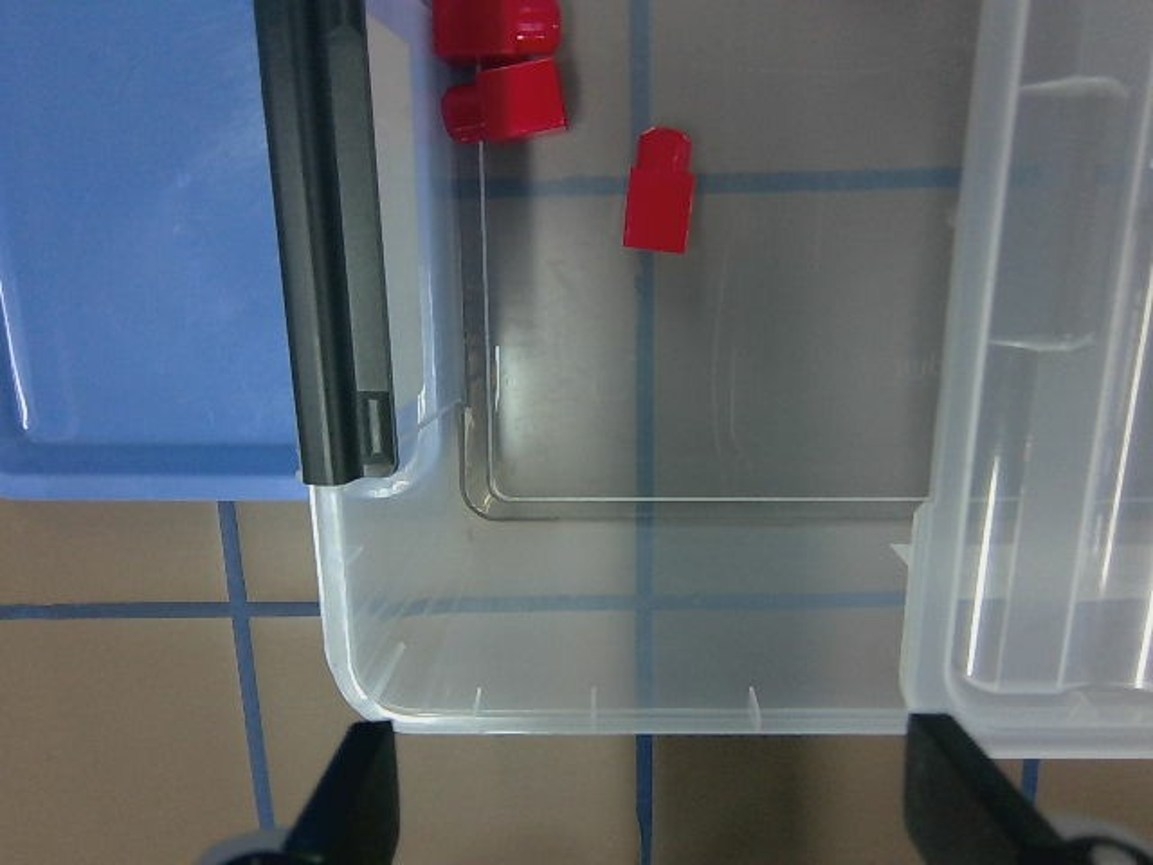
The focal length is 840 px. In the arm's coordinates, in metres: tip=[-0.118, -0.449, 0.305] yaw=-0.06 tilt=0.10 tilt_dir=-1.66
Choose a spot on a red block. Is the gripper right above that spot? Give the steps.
Red block: pixel (658, 208)
Going straight down, the gripper lands at: (608, 424)
Offset right in the picture ≈ 0.025 m
Offset up in the picture ≈ 0.113 m
Picture right, in the arm's axes = (cos(yaw), sin(yaw)) = (cos(-0.06), sin(-0.06)) = (0.998, -0.060)
Picture up, in the arm's axes = (-sin(yaw), cos(yaw)) = (0.060, 0.998)
Move = offset right × picture right + offset up × picture up = 0.025 × (0.998, -0.060) + 0.113 × (0.060, 0.998) = (0.032, 0.111) m
New position = tip + move = (-0.118, -0.449) + (0.032, 0.111) = (-0.086, -0.338) m
Length of the move = √(0.032² + 0.111²) = 0.116 m
Lined up (within 0.02 m)? 0.116 ≥ 0.02, so no
